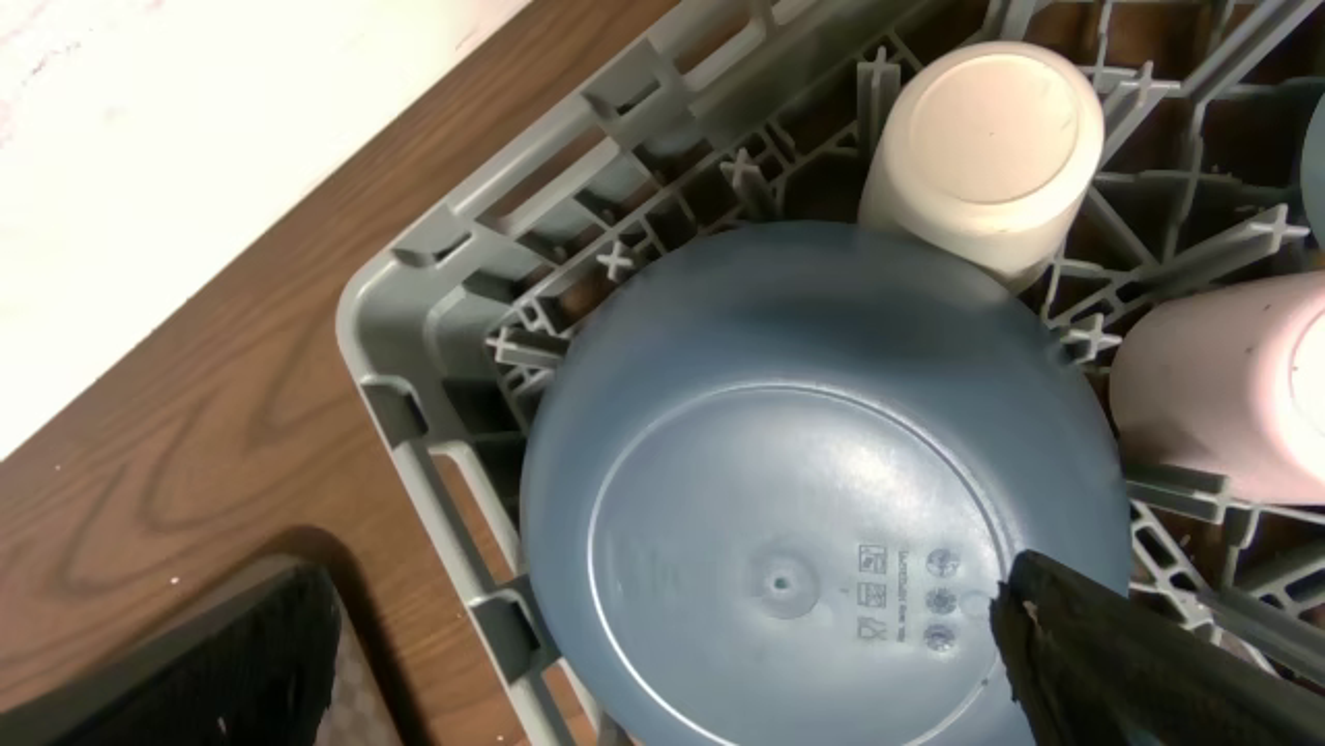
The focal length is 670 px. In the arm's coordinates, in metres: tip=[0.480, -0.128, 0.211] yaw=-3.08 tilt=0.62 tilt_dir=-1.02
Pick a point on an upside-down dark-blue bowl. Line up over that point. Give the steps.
Upside-down dark-blue bowl: pixel (829, 521)
Where the gripper would land: (766, 534)
Offset right in the image ≈ 0.016 m
Offset up in the image ≈ 0.005 m
Image right, in the arm's axes = (cos(yaw), sin(yaw)) = (cos(-3.08), sin(-3.08)) = (-0.998, -0.062)
Image up, in the arm's axes = (-sin(yaw), cos(yaw)) = (0.062, -0.998)
Move = offset right * image right + offset up * image up = 0.016 * (-0.998, -0.062) + 0.005 * (0.062, -0.998) = (-0.016, -0.006) m
New position = tip + move = (0.480, -0.128) + (-0.016, -0.006) = (0.464, -0.134) m
Distance to move = sqrt((-0.016)^2 + (-0.006)^2) = 0.017 m
Already lined up (within 0.02 m)? 0.017 < 0.02, so yes
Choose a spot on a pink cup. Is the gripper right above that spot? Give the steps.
Pink cup: pixel (1243, 394)
Where the gripper would land: (766, 534)
Offset right in the image ≈ 0.119 m
Offset up in the image ≈ 0.038 m
Image right, in the arm's axes = (cos(yaw), sin(yaw)) = (cos(-3.08), sin(-3.08)) = (-0.998, -0.062)
Image up, in the arm's axes = (-sin(yaw), cos(yaw)) = (0.062, -0.998)
Move = offset right * image right + offset up * image up = 0.119 * (-0.998, -0.062) + 0.038 * (0.062, -0.998) = (-0.116, -0.045) m
New position = tip + move = (0.480, -0.128) + (-0.116, -0.045) = (0.364, -0.173) m
Distance to move = sqrt((-0.116)^2 + (-0.045)^2) = 0.124 m
Lined up (within 0.02 m)? 0.124 >= 0.02, so no
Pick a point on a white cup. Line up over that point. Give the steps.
White cup: pixel (984, 146)
Where the gripper would land: (766, 534)
Offset right in the image ≈ 0.060 m
Offset up in the image ≈ 0.107 m
Image right, in the arm's axes = (cos(yaw), sin(yaw)) = (cos(-3.08), sin(-3.08)) = (-0.998, -0.062)
Image up, in the arm's axes = (-sin(yaw), cos(yaw)) = (0.062, -0.998)
Move = offset right * image right + offset up * image up = 0.060 * (-0.998, -0.062) + 0.107 * (0.062, -0.998) = (-0.053, -0.111) m
New position = tip + move = (0.480, -0.128) + (-0.053, -0.111) = (0.427, -0.239) m
Distance to move = sqrt((-0.053)^2 + (-0.111)^2) = 0.123 m
Already lined up (within 0.02 m)? 0.123 >= 0.02, so no
